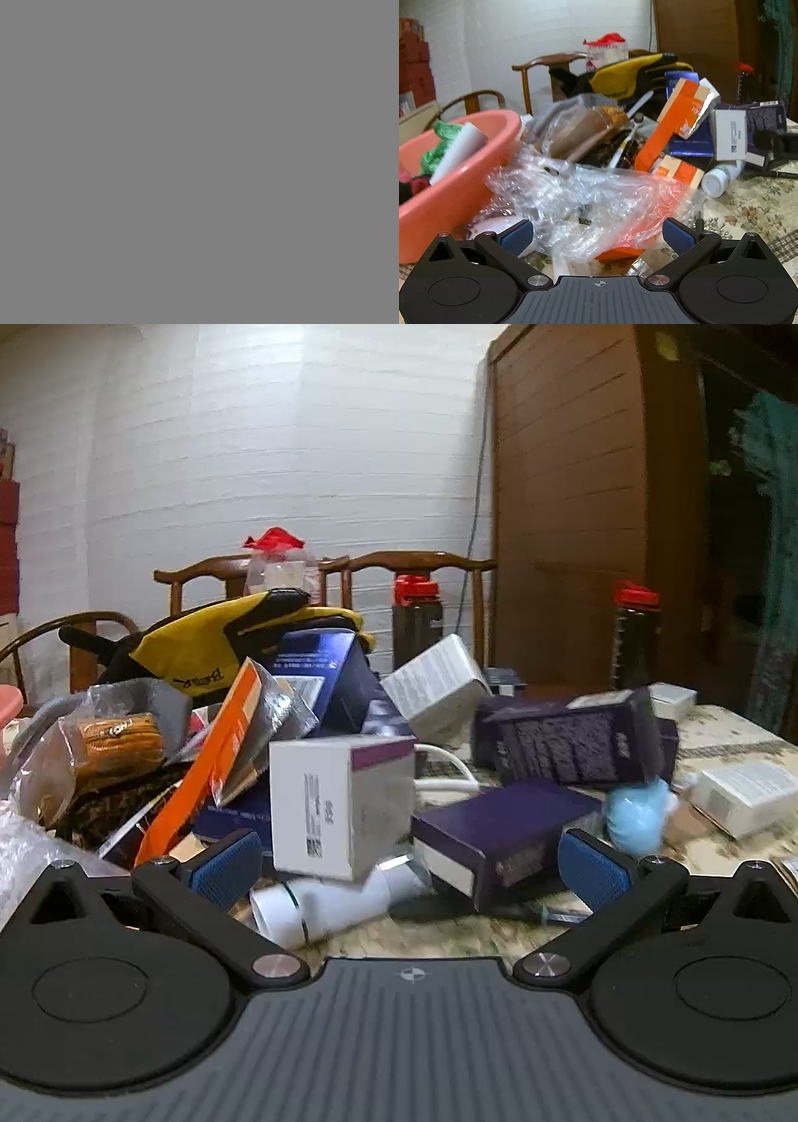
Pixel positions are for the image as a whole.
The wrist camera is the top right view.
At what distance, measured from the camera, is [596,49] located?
21.71 inches

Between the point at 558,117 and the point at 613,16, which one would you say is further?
the point at 613,16

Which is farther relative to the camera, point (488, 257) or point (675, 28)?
point (675, 28)

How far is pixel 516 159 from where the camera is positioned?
0.810 ft

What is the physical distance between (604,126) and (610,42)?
1.287ft

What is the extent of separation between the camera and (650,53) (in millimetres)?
1210

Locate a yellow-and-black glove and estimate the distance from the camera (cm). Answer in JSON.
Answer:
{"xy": [634, 75], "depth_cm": 33.1}

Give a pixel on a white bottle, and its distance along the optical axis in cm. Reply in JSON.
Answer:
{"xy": [719, 177], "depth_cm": 22.6}

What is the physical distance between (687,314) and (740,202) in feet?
0.803

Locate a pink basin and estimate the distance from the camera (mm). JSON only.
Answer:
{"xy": [425, 204], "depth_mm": 116}

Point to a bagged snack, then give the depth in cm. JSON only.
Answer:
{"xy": [579, 128], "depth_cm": 25.2}

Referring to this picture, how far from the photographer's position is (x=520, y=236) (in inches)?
4.41

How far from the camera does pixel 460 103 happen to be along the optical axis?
1249 millimetres

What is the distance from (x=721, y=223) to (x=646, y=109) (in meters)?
0.242

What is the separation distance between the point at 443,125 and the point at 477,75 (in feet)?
4.127

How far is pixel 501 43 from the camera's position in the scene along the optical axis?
1.166 metres

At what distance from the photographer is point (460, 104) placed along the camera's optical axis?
1256mm

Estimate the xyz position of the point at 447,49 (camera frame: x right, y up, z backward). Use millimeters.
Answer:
(-1156, 884, -1085)

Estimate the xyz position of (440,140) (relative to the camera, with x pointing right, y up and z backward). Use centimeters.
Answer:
(-33.8, 5.0, -34.4)

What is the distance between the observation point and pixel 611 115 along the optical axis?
0.811 feet

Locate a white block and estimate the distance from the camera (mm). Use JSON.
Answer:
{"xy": [458, 152], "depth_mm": 228}

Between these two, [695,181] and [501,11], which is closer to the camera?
[695,181]
